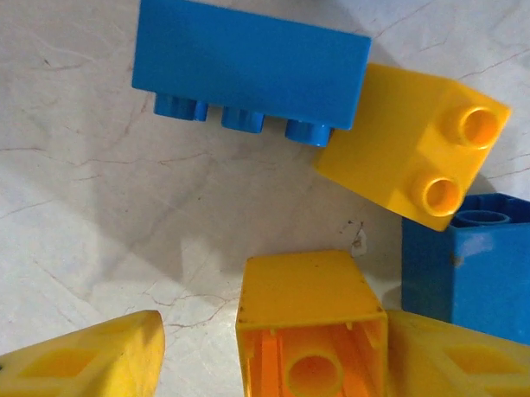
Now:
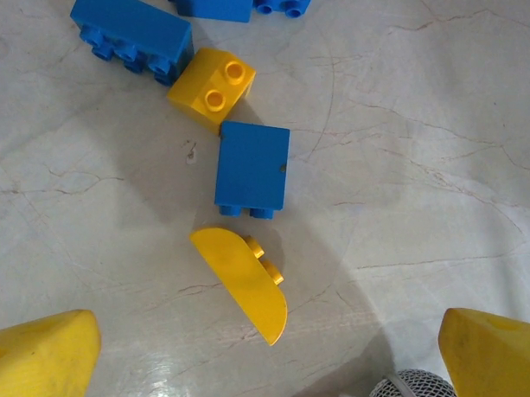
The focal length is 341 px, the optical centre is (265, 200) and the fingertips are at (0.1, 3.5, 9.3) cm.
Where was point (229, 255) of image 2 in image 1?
out of view
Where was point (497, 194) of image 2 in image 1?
out of view
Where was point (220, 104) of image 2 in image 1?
[452, 204]
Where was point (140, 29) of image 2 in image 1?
[275, 83]
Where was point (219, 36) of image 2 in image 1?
[380, 20]
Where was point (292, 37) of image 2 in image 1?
out of view
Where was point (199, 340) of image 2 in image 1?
out of view
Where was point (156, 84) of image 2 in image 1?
[284, 139]
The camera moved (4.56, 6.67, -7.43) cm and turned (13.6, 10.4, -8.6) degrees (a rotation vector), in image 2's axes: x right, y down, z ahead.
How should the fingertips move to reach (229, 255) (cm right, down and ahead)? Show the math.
Same point in image 1: out of view, so can't triangulate
Depth by eye: about 15.3 cm
Right of the camera = (x - centre x) * depth / focal length = (229 - 265) * 15.3 / 341 = -1.6 cm
Down from the camera = (y - centre y) * depth / focal length = (255 - 200) * 15.3 / 341 = 2.5 cm
From the fingertips = (right, down, depth) - fingertips = (-1.6, 2.5, 15.3) - (0.1, 3.5, 9.3) = (-1.7, -1.0, 6.0) cm
Is that point where the fingertips would close? no
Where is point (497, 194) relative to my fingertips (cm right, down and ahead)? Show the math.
Same point in image 1: out of view, so can't triangulate
Depth by eye: about 21.2 cm
Right of the camera: about 14.6 cm
Down from the camera: about -0.4 cm
From the fingertips = (right, down, depth) - fingertips = (14.6, -0.4, 21.2) - (0.1, 3.5, 9.3) = (14.5, -3.9, 11.9) cm
Is that point where the fingertips would close? no
